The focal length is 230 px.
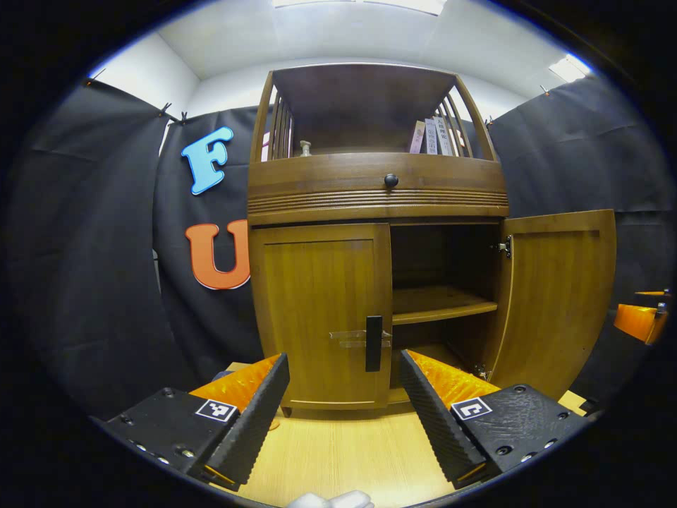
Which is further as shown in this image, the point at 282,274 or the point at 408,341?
the point at 408,341

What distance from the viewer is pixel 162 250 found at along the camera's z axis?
72.7cm

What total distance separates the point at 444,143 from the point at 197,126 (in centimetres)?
105.8

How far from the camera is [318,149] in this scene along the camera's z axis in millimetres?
718

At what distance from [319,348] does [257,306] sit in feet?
0.505

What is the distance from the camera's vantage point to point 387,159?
0.386 m

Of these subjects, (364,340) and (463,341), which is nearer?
(364,340)

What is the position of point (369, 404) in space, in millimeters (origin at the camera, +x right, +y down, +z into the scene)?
(69, 399, 414)

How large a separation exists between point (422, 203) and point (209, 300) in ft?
2.746

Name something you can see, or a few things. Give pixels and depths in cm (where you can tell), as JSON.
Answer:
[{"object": "small bottle", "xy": [305, 148], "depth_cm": 67.2}, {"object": "light wooden floor", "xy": [351, 458]}, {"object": "wooden shoe cabinet", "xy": [379, 190], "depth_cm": 38.6}, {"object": "black handle", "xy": [374, 343], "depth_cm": 38.0}, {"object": "inner shelf", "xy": [439, 305], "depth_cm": 45.9}]

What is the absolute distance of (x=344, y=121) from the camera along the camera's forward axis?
71.5cm

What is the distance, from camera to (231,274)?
0.792 m

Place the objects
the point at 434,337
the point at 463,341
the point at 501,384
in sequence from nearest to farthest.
the point at 501,384 → the point at 463,341 → the point at 434,337

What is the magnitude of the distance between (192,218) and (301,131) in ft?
1.878

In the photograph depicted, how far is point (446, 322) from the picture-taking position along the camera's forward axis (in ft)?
2.269

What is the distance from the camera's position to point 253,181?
395 mm

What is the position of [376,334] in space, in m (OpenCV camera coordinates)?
(0.069, 0.166, 0.380)

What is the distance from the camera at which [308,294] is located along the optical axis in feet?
1.322
